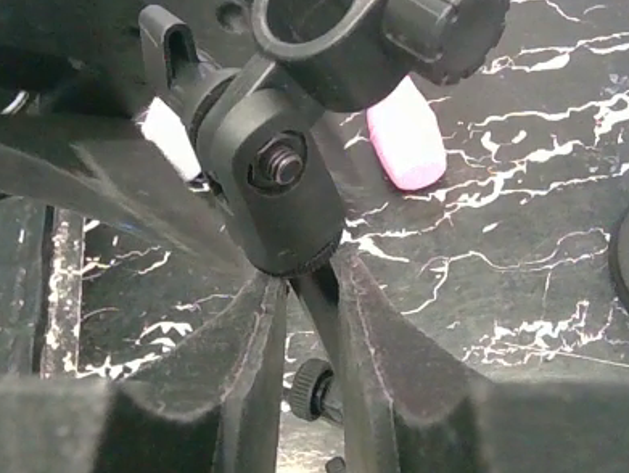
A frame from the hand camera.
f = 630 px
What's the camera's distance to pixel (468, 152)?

around 42.7 centimeters

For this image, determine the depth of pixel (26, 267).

around 48.4 centimeters

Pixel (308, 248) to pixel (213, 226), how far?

around 12.5 centimeters

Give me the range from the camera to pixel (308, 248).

around 12.2 centimeters

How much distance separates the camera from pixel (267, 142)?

around 10.9 centimeters

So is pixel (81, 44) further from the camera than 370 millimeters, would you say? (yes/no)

no

